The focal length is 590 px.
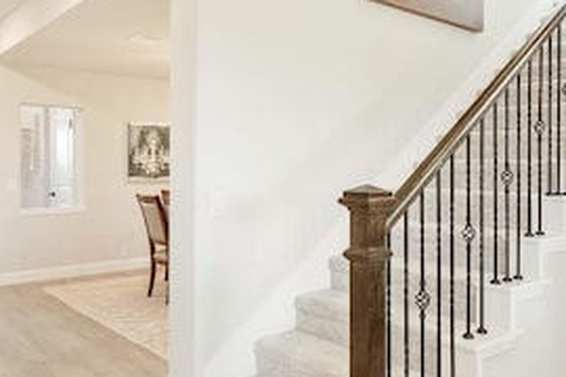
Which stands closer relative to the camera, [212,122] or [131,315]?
[212,122]

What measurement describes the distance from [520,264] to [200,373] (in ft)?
5.55

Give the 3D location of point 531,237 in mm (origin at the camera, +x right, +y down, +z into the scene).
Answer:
(1220, 240, 2787)

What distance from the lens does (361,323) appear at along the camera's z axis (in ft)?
6.80

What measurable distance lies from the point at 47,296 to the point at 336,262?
3.85 meters

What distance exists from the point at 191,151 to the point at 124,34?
3.13 meters

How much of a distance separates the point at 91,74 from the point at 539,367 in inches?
257

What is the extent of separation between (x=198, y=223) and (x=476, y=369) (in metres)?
1.49

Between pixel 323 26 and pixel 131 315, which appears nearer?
pixel 323 26

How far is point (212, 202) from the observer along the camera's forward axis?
3.09m

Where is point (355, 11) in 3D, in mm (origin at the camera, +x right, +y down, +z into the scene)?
(483, -1152, 3778)

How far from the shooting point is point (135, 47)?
6272mm

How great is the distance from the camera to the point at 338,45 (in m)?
3.68

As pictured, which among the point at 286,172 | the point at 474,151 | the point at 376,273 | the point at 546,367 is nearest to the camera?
the point at 376,273

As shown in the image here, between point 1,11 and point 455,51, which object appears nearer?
point 455,51

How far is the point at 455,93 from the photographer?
4520 mm

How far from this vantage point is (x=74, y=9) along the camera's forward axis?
486 cm

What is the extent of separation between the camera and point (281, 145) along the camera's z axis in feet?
11.1

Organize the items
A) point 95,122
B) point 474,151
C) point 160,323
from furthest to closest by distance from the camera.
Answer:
point 95,122, point 160,323, point 474,151

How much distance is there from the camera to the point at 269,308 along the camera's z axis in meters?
3.36

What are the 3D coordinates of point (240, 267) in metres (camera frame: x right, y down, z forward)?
(-0.21, 0.42, 3.23)

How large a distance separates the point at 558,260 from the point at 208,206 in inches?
70.6

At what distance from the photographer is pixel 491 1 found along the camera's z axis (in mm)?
4863
